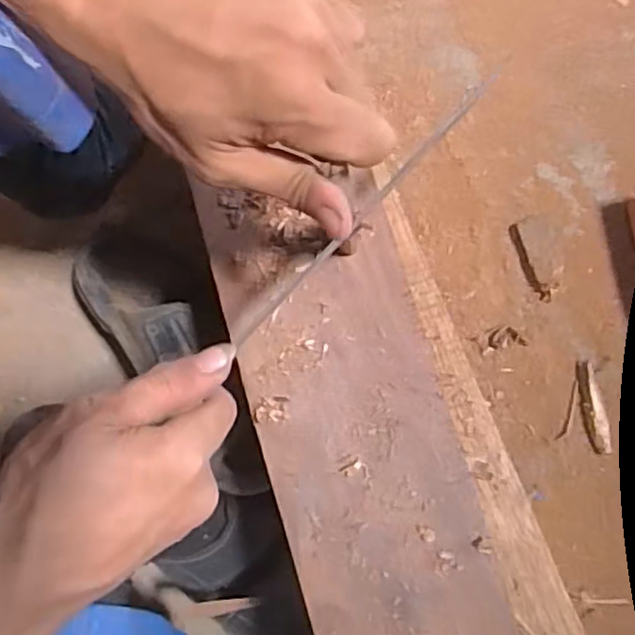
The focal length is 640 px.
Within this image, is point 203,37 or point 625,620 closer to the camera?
point 203,37

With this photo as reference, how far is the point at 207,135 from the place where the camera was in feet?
0.813

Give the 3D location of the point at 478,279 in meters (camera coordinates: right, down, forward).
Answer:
(0.150, -0.036, 0.596)

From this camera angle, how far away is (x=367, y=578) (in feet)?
1.204

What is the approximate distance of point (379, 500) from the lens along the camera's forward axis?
0.374 m

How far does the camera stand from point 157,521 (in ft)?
0.858

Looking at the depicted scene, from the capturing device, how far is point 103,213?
0.607 meters

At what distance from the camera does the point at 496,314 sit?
588 millimetres

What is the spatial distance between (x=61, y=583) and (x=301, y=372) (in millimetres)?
180

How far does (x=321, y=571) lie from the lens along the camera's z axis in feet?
1.212

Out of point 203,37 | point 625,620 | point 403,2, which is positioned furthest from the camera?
point 403,2

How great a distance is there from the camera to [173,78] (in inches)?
9.53

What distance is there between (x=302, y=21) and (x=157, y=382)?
0.510 feet

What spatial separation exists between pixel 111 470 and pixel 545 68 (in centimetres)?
58.1

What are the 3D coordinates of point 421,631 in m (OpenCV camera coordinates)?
(0.059, 0.179, 0.363)

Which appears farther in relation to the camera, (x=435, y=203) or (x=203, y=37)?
(x=435, y=203)

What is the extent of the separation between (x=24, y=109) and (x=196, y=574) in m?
0.369

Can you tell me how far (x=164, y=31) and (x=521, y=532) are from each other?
1.233 ft

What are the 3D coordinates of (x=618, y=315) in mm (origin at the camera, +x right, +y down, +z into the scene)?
(280, -2, 591)

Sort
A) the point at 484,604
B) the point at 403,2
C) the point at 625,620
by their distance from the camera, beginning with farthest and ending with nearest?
the point at 403,2 > the point at 625,620 > the point at 484,604

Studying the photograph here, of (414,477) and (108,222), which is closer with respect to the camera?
(414,477)

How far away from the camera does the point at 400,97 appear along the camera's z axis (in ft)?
2.059

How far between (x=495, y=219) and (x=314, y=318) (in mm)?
291
